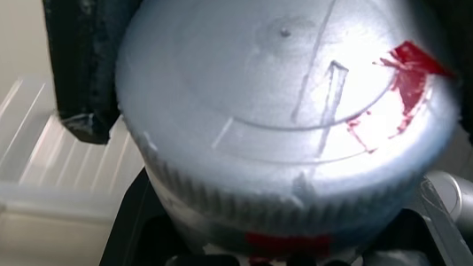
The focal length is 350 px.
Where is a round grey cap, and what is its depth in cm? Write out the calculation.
Pixel: (289, 102)
Edge pixels: (117, 89), (453, 89)
Span in the image = 453 − 117 = 336 px
Real span ≈ 5.6 cm
Distance = focal length × real span / span in the image = 350 × 5.6 / 336 = 5.8 cm
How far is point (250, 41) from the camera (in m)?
0.062
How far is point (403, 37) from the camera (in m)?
0.061
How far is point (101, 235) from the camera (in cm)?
20.8
